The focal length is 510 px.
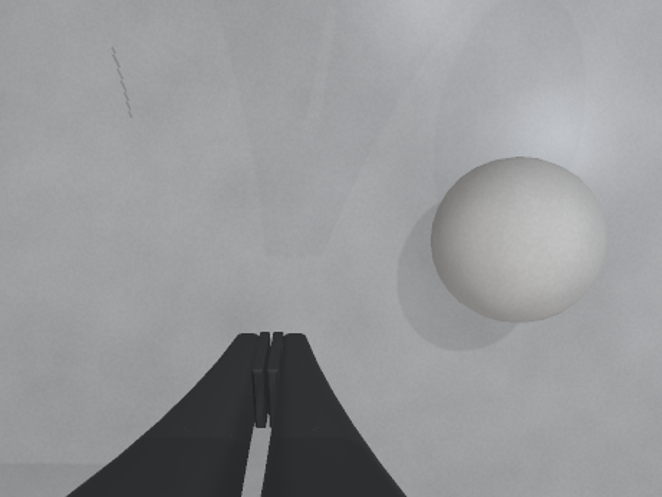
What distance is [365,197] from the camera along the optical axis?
14.1 centimetres

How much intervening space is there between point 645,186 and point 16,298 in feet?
0.587

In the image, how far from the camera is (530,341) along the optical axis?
14.7 cm

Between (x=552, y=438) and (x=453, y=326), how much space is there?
1.79 inches

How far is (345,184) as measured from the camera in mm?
141

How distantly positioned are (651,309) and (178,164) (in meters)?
0.141

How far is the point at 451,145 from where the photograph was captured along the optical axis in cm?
14.1

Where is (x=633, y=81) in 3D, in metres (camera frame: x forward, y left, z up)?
(0.142, -0.084, 0.046)

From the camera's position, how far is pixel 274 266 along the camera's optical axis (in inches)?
5.60

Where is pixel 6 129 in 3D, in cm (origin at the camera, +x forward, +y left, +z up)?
(13.6, 8.7, 3.2)

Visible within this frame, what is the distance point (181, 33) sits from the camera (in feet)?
0.444

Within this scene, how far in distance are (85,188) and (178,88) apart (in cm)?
3.7

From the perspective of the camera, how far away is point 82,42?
0.135m

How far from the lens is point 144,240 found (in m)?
0.140
